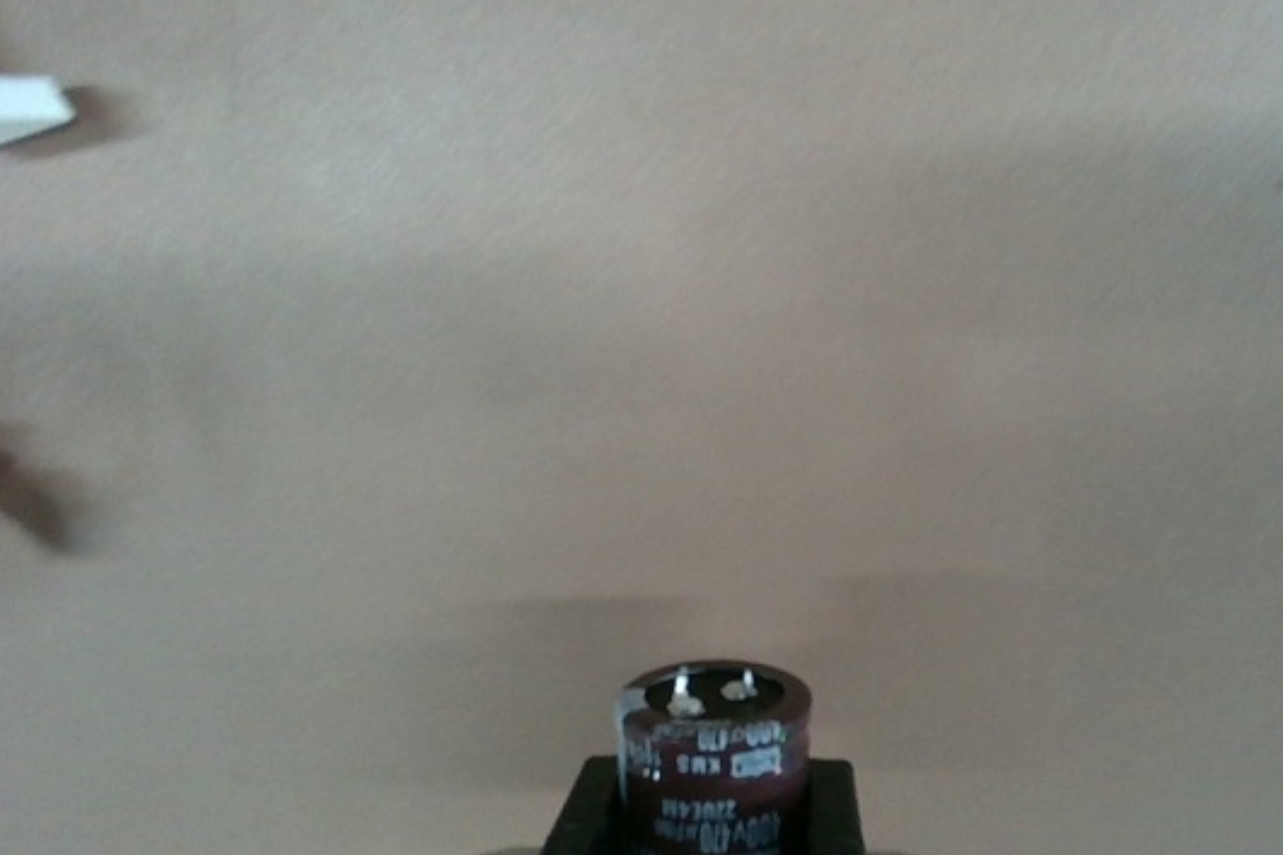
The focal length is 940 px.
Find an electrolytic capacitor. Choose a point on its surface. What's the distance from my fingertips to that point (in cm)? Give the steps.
Where the fingertips would meet: at (714, 844), depth ≈ 16.4 cm
Electrolytic capacitor: at (711, 829), depth ≈ 12.9 cm
Ahead = object depth − fingertip depth = 12.9 − 16.4 = -3.5 cm
Right of the fingertips ≈ 0.2 cm
Down from the fingertips ≈ -1.5 cm
Distance = √(ahead² + right² + down²) = √((-3.5)² + 0.2² + (-1.5)²) = 3.8 cm
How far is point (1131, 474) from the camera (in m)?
0.189
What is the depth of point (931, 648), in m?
0.204
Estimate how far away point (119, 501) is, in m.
0.204
